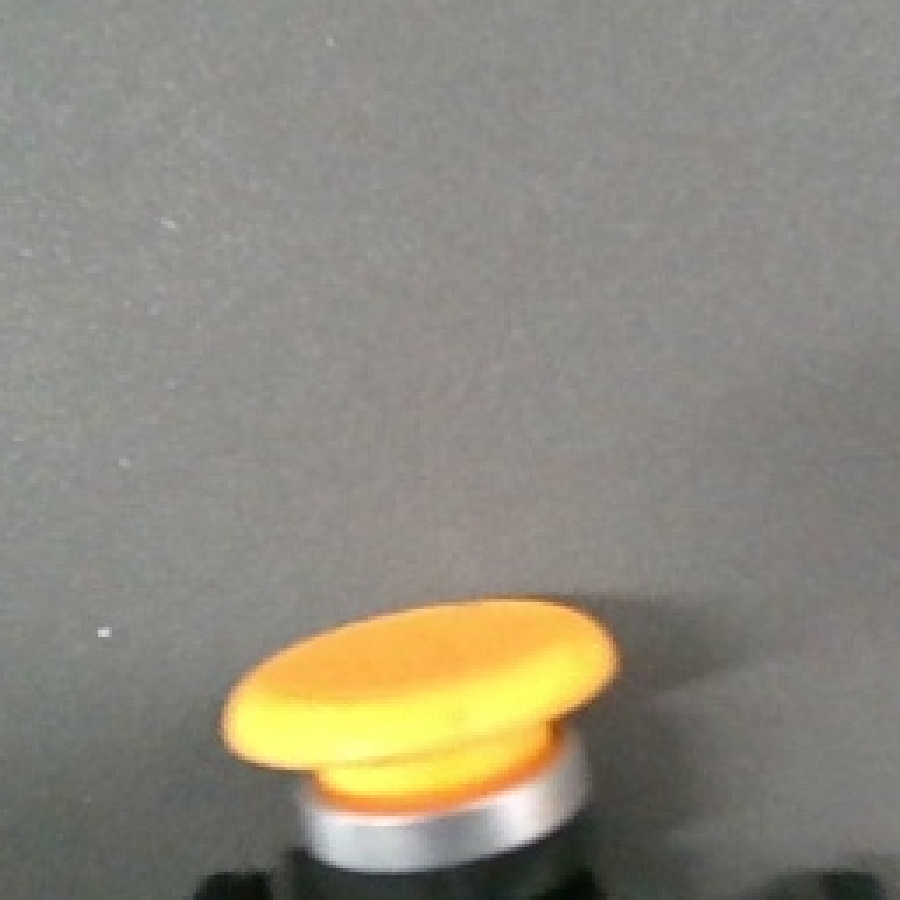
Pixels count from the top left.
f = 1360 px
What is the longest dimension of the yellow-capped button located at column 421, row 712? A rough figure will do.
4 cm.
